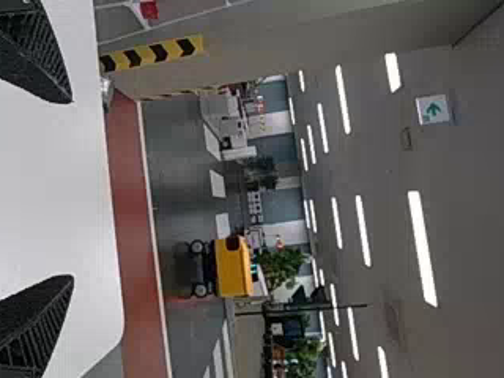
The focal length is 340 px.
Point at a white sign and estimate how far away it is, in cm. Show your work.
Location: (432, 106)
Endpoints: (431, 96), (435, 122)
Apparent span = √((435 − 431)² + (122 − 96)²) = 26 px
True span ≈ 22.3 cm
Distance from the camera = focal length × true span ÷ apparent span = 340 × 22.3 ÷ 26 = 291.6 cm
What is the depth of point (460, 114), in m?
2.737
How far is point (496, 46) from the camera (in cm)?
223.6
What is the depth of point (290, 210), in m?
10.756
